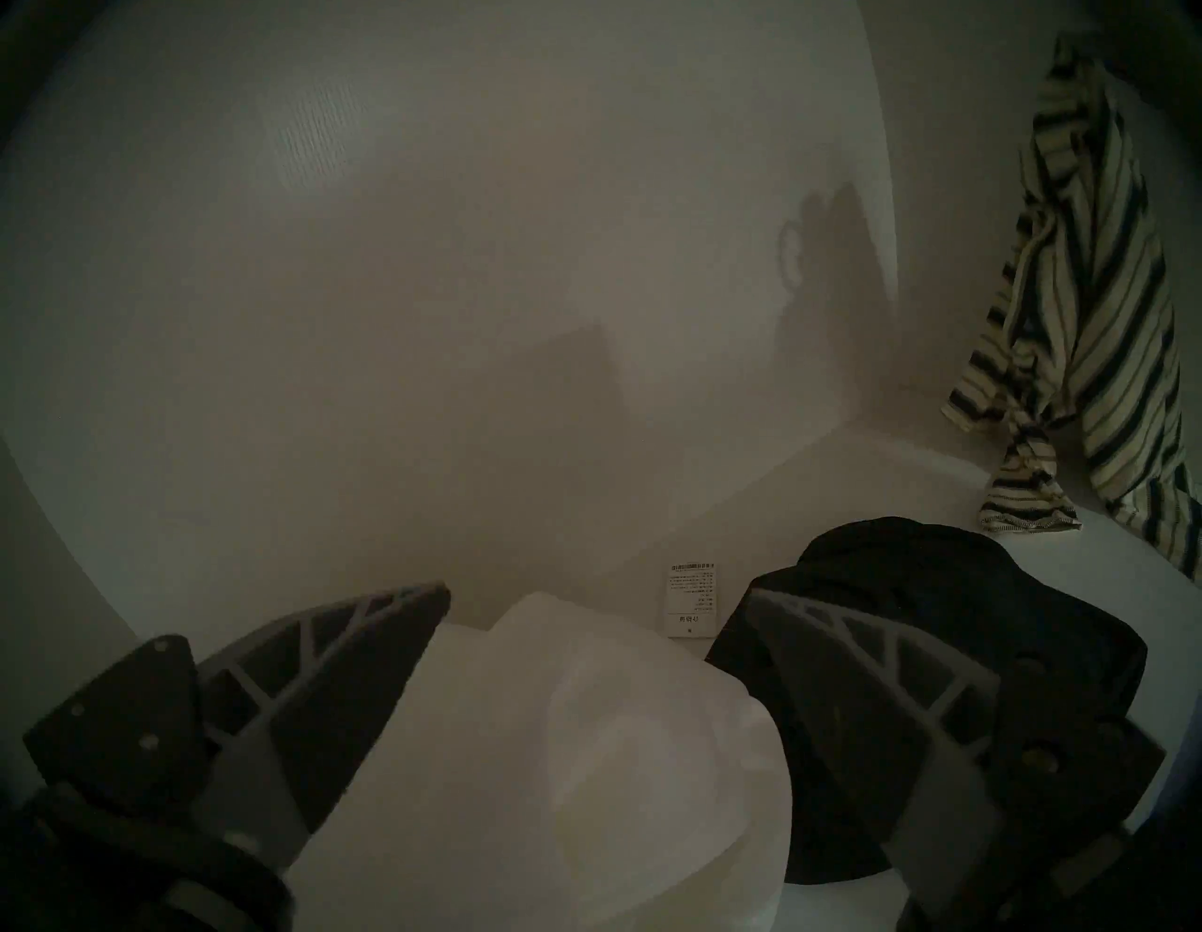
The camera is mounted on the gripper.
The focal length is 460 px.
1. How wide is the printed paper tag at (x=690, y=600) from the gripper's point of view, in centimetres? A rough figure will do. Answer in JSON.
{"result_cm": 5}
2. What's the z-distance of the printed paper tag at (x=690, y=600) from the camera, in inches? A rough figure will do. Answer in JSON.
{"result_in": 18}
